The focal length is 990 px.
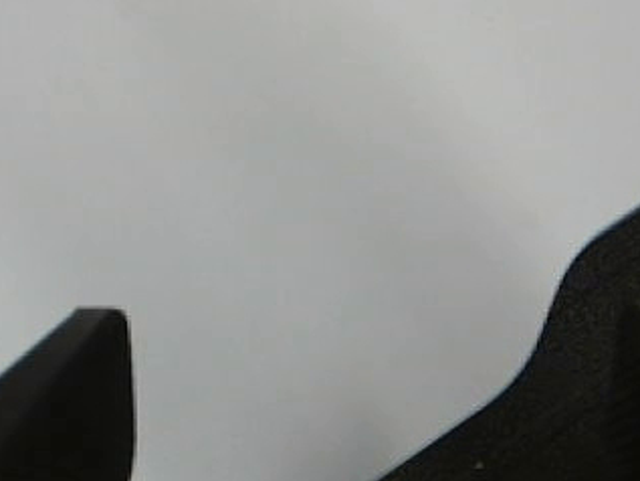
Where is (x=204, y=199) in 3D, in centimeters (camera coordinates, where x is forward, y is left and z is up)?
(34.4, 3.9, 1.4)

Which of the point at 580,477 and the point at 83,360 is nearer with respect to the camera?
the point at 83,360

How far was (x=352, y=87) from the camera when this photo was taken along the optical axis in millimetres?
349

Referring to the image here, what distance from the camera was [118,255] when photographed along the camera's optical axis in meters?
0.34

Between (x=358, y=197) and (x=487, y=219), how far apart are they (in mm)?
44

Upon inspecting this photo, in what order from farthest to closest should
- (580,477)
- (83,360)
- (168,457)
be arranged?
(580,477) → (168,457) → (83,360)

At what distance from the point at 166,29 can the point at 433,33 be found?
9.7 cm

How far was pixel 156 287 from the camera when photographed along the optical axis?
33.9 centimetres

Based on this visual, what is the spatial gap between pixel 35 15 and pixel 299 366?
161mm

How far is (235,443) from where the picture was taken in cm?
32.6

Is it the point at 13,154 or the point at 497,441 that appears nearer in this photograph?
the point at 13,154

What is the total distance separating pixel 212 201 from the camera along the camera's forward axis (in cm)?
34.4

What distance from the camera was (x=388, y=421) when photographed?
1.063 ft

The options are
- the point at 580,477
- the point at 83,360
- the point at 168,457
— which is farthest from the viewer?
the point at 580,477

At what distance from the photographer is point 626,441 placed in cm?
11.7

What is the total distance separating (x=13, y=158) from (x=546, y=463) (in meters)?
0.83

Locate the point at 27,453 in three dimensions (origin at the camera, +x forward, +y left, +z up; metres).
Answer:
(0.091, 0.025, -0.018)

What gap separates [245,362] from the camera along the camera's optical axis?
33.1 centimetres

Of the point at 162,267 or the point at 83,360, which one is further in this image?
the point at 162,267

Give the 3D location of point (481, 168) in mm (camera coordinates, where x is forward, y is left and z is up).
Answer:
(339, -55, 24)

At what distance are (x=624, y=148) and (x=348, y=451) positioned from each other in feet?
0.45

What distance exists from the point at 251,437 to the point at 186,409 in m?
0.02

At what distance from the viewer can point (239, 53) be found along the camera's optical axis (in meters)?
0.35
